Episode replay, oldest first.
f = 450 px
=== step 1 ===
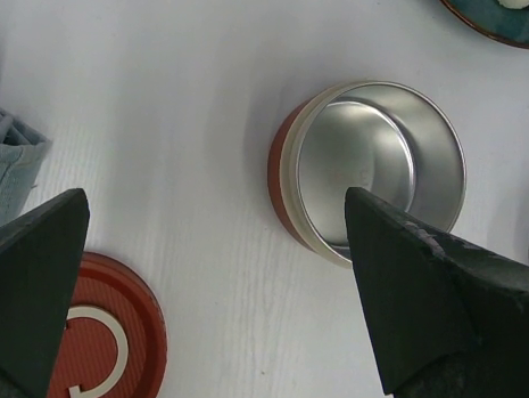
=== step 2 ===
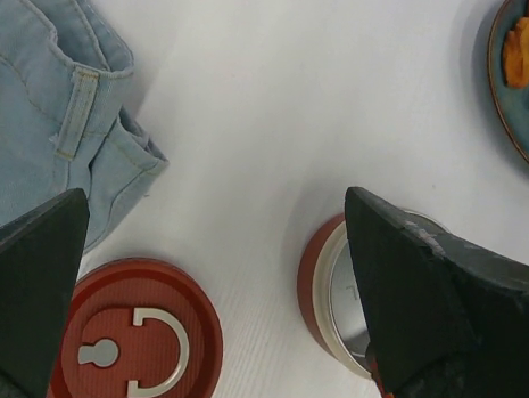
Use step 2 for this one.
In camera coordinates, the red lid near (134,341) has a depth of 11.0 in.
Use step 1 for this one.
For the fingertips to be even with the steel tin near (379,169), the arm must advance 4.1 in.
